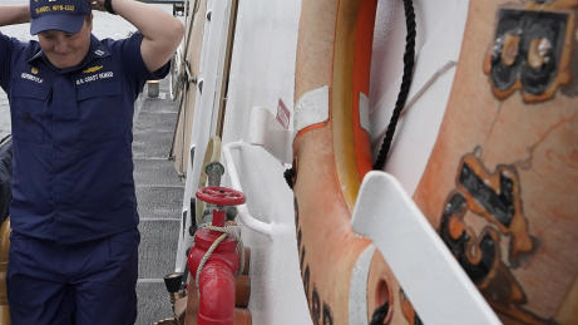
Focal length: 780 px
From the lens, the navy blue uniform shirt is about 242 centimeters away.
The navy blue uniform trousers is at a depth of 256 centimeters.
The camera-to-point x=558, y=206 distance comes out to 88 centimeters.
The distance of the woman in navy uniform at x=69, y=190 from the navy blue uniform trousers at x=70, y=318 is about 45 centimeters.
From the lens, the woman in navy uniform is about 242 centimeters away.
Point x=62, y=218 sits 243 centimeters from the camera.
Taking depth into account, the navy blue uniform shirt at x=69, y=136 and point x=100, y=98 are 15 centimeters apart.
